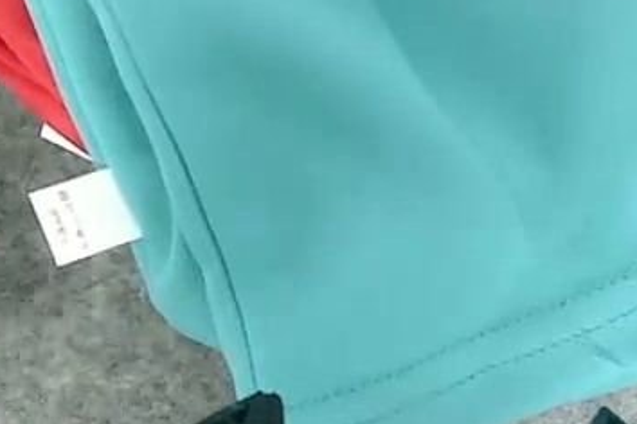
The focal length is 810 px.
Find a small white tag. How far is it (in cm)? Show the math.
Position in the image: (83, 214)
Edges: (43, 230), (123, 202)
Apparent size = sqrt((123 - 43)^2 + (230 - 202)^2) = 85 px
True size ≈ 1.5 cm
Depth = focal length * true size / apparent size = 810 * 1.5 / 85 = 14.3 cm
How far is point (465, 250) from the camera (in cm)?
14.6
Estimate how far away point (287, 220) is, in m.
0.14
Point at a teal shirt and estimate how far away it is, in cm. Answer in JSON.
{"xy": [479, 142], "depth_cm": 14.5}
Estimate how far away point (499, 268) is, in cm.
14.9
